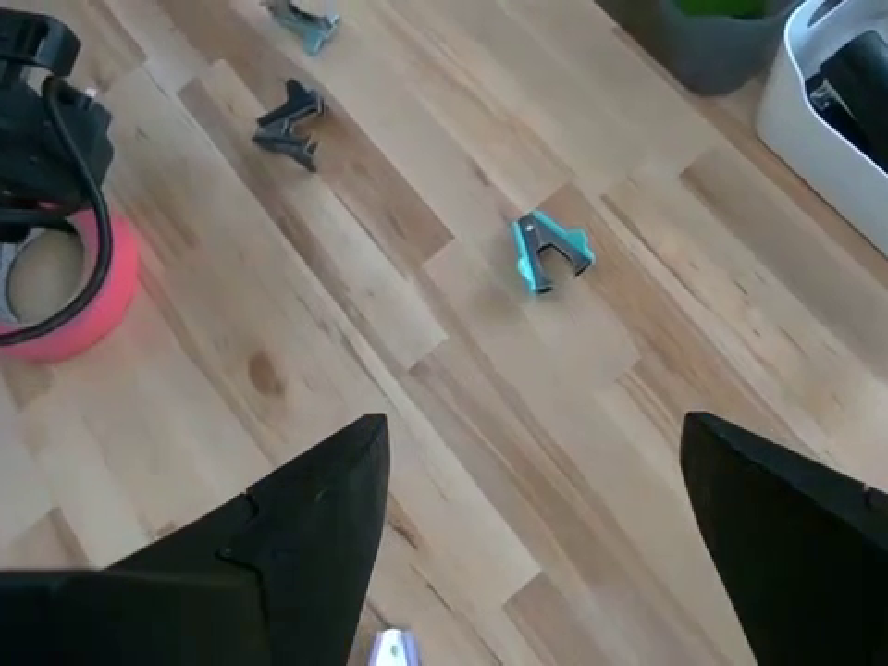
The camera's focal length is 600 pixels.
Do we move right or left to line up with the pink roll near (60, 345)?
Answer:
left
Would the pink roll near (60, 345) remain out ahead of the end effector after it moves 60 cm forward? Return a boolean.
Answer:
false
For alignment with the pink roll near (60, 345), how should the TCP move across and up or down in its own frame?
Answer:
left: 29.3 cm, down: 8.8 cm
